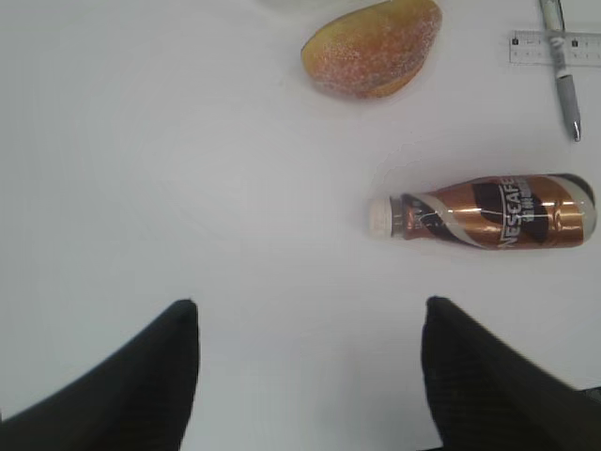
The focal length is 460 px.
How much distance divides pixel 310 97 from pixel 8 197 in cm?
27.9

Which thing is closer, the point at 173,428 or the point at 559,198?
the point at 173,428

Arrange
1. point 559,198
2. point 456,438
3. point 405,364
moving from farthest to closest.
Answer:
1. point 405,364
2. point 559,198
3. point 456,438

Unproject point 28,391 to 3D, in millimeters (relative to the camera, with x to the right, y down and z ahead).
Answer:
(-234, 156, 400)

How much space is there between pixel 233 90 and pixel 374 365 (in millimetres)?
266

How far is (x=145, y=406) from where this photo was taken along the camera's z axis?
8.4 centimetres

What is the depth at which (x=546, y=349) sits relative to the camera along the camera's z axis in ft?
1.26

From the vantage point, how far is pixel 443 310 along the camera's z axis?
10.9cm

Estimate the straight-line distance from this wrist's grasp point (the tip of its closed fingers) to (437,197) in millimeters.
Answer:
260

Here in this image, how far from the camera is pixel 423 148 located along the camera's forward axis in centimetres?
39.8

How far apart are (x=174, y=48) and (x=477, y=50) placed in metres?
0.27

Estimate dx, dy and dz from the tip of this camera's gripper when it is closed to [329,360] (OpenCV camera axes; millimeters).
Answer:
(21, 95, 270)

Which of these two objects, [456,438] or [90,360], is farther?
[90,360]

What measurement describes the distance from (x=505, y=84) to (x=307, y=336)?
10.81 inches

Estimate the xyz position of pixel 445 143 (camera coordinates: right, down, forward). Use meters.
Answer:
(0.123, -0.057, 0.398)

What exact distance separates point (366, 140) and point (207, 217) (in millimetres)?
154

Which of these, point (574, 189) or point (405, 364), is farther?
point (405, 364)

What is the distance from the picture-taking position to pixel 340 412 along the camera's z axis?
388 millimetres

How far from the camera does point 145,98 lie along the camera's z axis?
41.1 cm

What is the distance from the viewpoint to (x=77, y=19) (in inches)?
16.48

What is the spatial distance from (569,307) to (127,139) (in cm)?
40.3

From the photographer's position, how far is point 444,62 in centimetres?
40.3

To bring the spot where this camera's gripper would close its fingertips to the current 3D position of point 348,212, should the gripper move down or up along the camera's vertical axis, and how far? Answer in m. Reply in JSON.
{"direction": "up", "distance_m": 0.029}

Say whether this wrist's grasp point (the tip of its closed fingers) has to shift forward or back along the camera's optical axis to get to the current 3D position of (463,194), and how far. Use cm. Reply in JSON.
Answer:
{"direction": "forward", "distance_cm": 23.0}

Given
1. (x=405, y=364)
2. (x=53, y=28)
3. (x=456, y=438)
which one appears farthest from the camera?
(x=53, y=28)

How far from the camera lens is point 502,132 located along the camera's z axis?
1.301 feet

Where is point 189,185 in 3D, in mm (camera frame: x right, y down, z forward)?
(-98, -21, 404)
